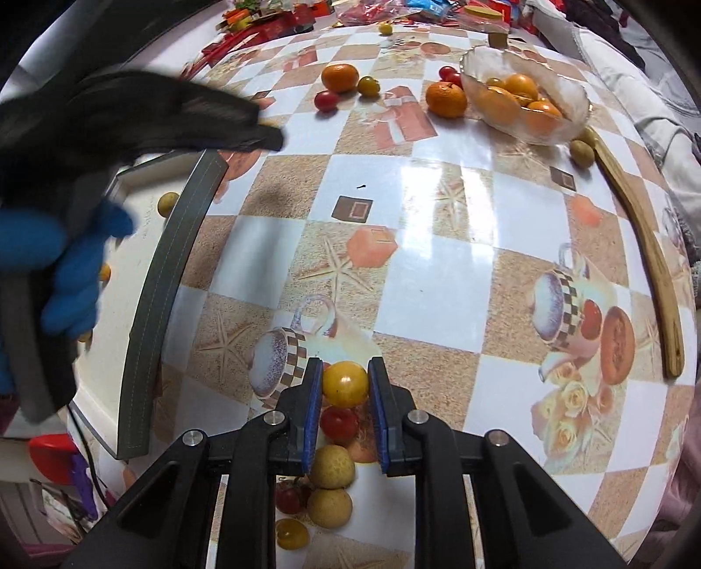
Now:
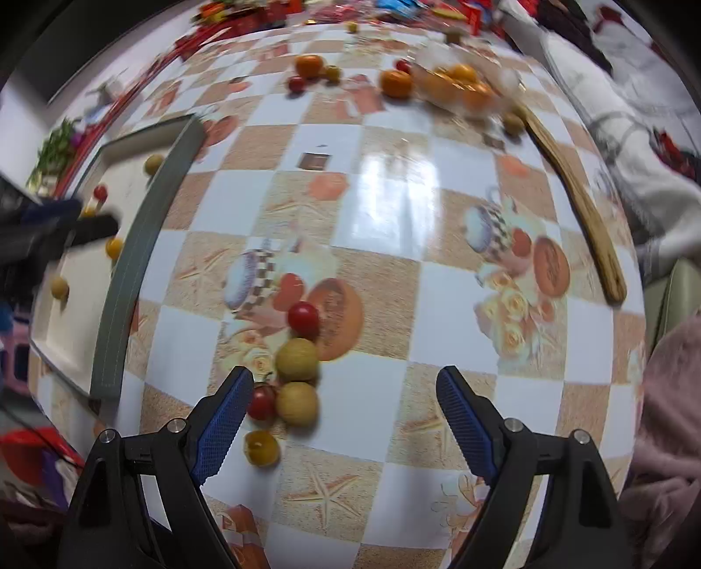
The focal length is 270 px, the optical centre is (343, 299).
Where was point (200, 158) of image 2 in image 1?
[219, 196]
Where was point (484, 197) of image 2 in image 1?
[556, 260]
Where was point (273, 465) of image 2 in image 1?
[300, 549]
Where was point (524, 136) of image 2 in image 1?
[593, 167]
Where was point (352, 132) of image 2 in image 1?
[397, 167]
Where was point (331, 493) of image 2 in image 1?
out of view
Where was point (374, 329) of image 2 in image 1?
hidden
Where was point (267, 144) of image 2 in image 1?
[295, 182]
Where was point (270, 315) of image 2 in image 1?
hidden
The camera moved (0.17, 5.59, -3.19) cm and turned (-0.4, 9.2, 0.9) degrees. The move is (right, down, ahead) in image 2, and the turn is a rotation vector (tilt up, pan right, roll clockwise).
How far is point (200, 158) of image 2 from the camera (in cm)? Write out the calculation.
Same point in image 1: (219, 196)
Lens distortion: too large to triangulate
Depth ≈ 23.2 cm
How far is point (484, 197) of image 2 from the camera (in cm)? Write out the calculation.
Same point in image 1: (556, 260)
Lens distortion: too large to triangulate
Depth ≈ 19.3 cm
